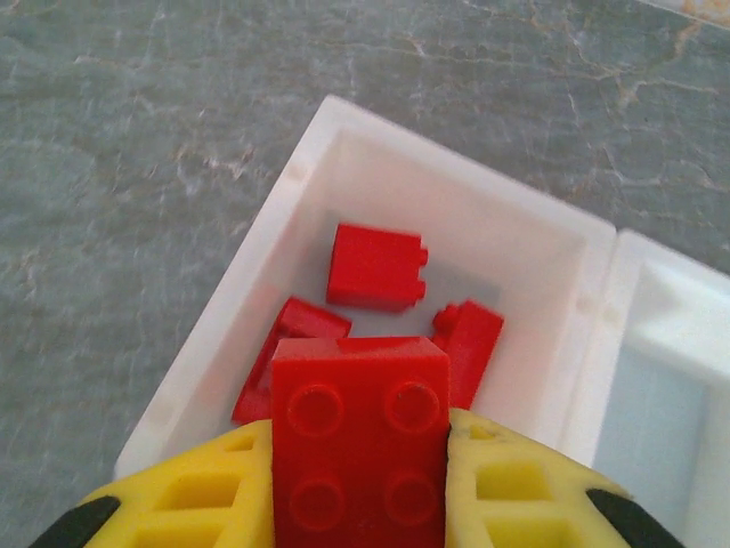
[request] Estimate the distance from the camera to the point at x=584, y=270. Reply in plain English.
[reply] The point at x=584, y=270 sits 15.9cm from the camera.
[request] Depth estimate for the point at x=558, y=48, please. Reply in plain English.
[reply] The point at x=558, y=48 has a depth from the camera of 29.1cm.
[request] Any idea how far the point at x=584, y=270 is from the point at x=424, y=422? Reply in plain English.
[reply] The actual distance between the point at x=584, y=270 and the point at x=424, y=422 is close to 11.2cm.
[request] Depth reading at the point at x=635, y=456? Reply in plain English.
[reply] The camera is separated from the point at x=635, y=456 by 22.0cm.
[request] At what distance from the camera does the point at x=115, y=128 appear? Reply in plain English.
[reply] Looking through the camera, the point at x=115, y=128 is about 23.7cm away.
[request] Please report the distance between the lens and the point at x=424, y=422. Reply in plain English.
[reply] From the viewpoint of this photo, the point at x=424, y=422 is 7.5cm away.
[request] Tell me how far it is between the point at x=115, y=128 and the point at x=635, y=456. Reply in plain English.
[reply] The real-world distance between the point at x=115, y=128 and the point at x=635, y=456 is approximately 31.6cm.
